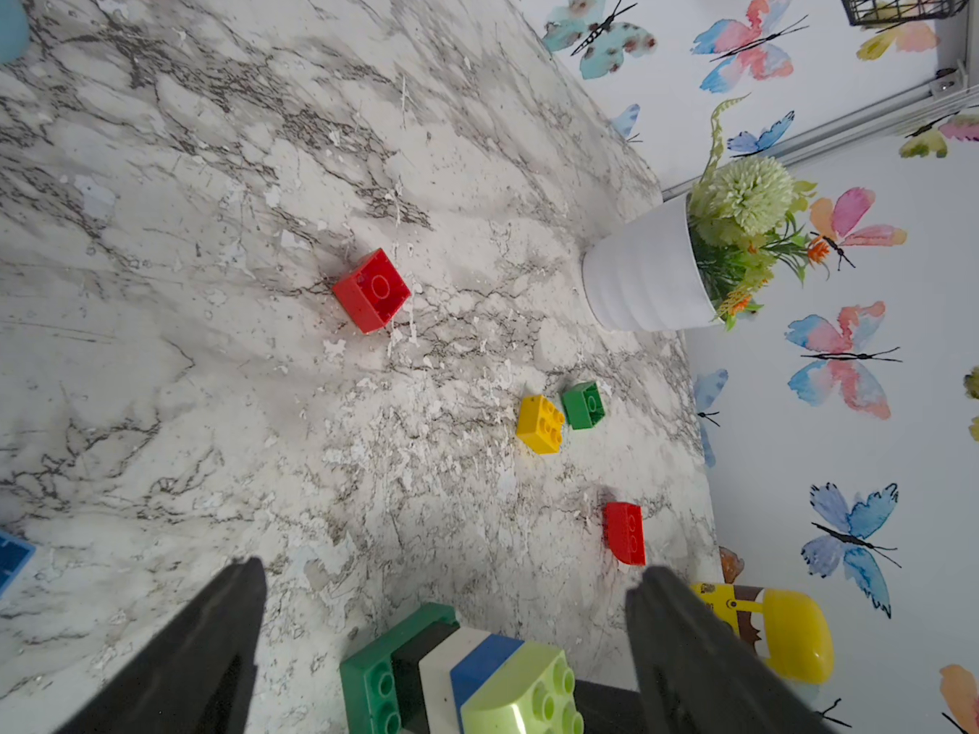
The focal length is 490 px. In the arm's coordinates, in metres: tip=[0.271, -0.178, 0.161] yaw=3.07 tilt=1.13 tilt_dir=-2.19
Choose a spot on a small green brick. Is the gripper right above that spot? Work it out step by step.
Small green brick: at (366, 672)
Spot straight below the gripper: (155, 562)
Gap right in the image ≈ 0.090 m
Gap up in the image ≈ -0.044 m
Image right, in the arm's axes = (cos(yaw), sin(yaw)) = (cos(3.07), sin(3.07)) = (-0.997, 0.072)
Image up, in the arm's axes = (-sin(yaw), cos(yaw)) = (-0.072, -0.997)
Move = gap right · image right + gap up · image up = 0.090 · (-0.997, 0.072) + (-0.044) · (-0.072, -0.997) = (-0.087, 0.050) m
Target = tip + move = (0.271, -0.178) + (-0.087, 0.050) = (0.184, -0.128) m
Length of the move = √((-0.087)² + 0.050²) = 0.100 m
Lined up (within 0.02 m)? 0.100 ≥ 0.02, so no
